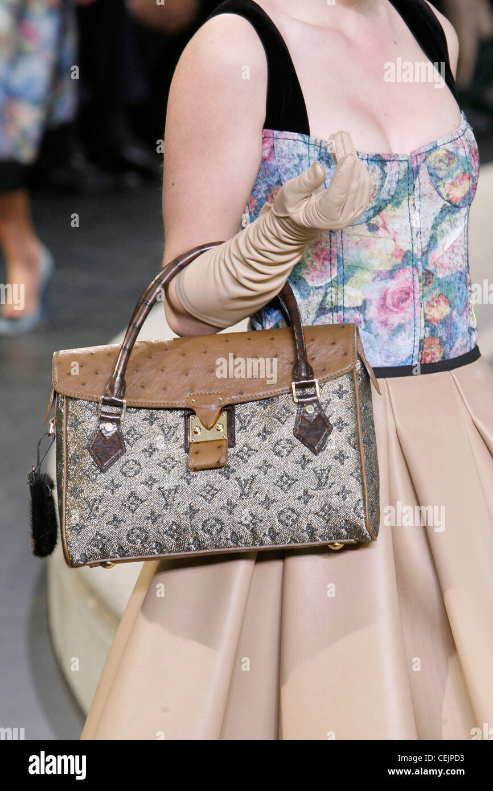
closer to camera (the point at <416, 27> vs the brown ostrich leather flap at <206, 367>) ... the brown ostrich leather flap at <206, 367>
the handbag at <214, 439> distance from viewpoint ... 1.47m
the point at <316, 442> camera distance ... 1.46m
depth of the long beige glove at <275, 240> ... 1.43m
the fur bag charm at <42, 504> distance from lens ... 1.61m
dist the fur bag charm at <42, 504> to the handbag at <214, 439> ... 0.26m
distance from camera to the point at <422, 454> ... 1.56m
